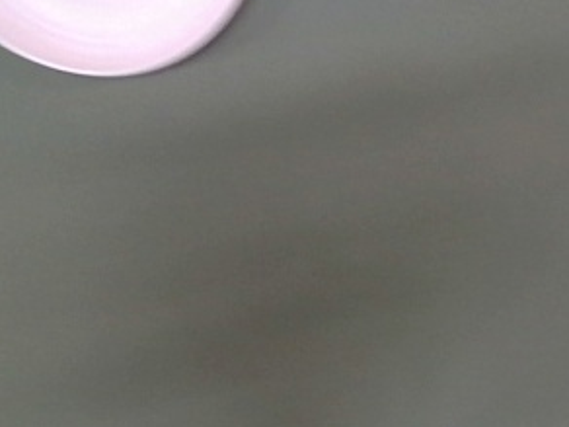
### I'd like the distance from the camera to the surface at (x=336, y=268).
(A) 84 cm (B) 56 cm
B

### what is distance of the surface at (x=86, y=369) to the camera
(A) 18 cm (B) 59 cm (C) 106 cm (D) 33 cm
B

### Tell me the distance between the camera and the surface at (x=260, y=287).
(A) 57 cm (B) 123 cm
A

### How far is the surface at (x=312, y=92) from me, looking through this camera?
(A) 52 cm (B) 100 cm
A

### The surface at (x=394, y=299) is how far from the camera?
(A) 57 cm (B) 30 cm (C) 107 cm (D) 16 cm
A

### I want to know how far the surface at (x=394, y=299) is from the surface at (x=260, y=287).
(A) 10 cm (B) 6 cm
A

